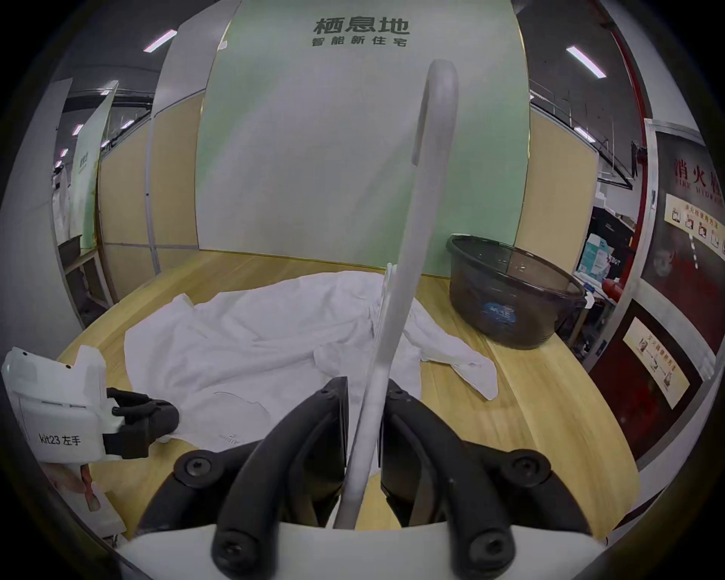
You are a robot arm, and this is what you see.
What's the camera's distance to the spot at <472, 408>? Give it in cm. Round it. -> About 25 centimetres.
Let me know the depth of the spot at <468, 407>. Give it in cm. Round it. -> That's 25 centimetres.
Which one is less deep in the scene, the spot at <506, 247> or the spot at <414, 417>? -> The spot at <414, 417> is closer to the camera.
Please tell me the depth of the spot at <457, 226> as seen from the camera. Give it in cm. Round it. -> Its depth is about 58 centimetres.
